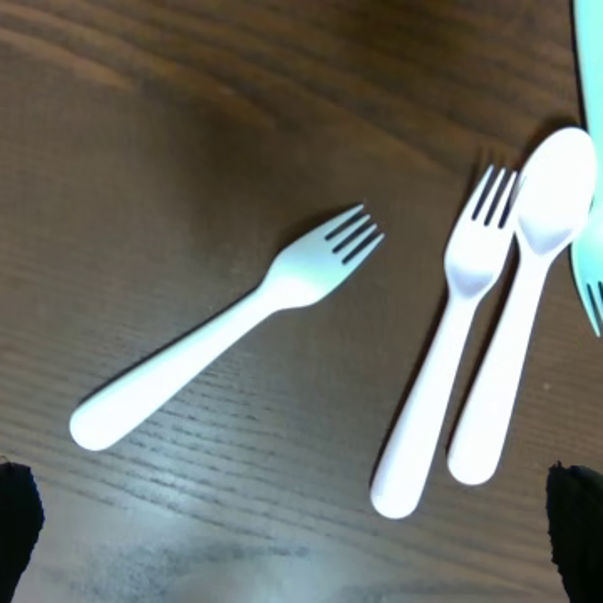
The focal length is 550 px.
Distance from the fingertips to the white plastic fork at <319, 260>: 14.4 cm.
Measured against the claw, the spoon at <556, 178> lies right.
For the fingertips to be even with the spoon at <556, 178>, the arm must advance 16.0 cm.
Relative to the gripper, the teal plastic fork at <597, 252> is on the right.
